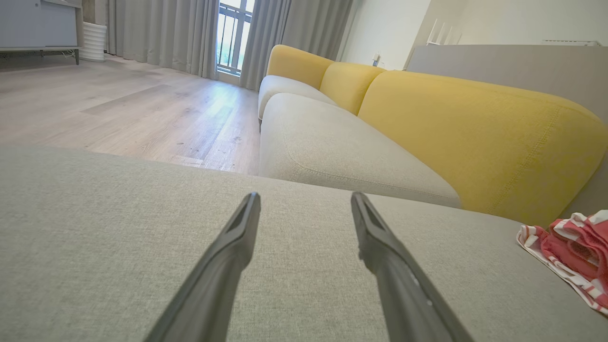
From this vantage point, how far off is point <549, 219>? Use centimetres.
approx. 68.6 centimetres

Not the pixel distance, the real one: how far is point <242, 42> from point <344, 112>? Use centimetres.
approx. 269.2 centimetres

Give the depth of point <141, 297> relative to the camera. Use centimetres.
approx. 14.6 centimetres

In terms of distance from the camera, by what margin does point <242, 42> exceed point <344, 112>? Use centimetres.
approx. 190.7 centimetres

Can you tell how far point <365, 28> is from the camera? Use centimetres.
approx. 249.5 centimetres

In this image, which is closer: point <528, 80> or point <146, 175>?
point <146, 175>

